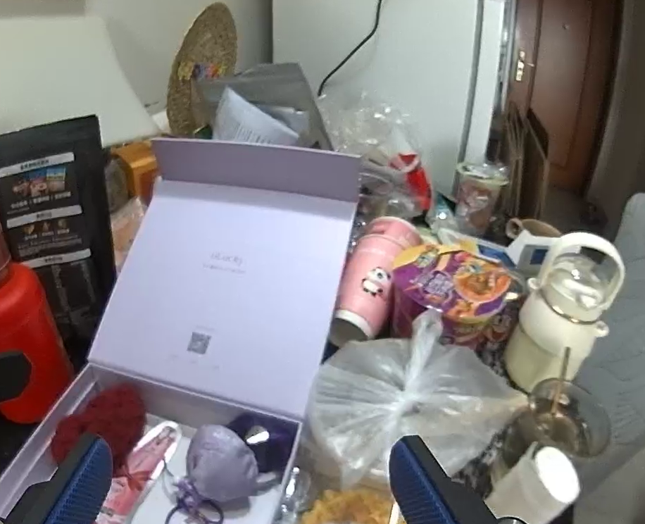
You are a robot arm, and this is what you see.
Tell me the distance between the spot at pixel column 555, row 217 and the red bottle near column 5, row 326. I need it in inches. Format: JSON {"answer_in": 124.8}
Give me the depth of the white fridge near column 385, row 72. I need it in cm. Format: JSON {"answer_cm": 87.2}
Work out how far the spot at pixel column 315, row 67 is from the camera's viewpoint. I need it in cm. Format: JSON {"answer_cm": 91.3}
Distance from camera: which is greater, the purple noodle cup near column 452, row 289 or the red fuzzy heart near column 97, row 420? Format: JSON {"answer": "purple noodle cup"}
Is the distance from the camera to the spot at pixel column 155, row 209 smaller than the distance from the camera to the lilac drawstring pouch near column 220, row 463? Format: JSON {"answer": false}
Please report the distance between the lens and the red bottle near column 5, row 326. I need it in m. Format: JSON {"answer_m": 0.299}
